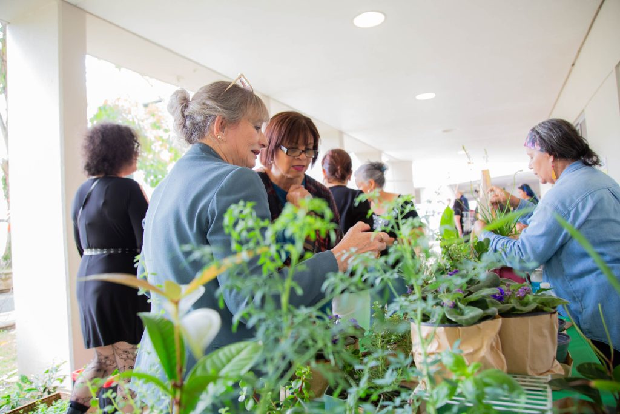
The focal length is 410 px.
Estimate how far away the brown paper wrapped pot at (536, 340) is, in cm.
81.2
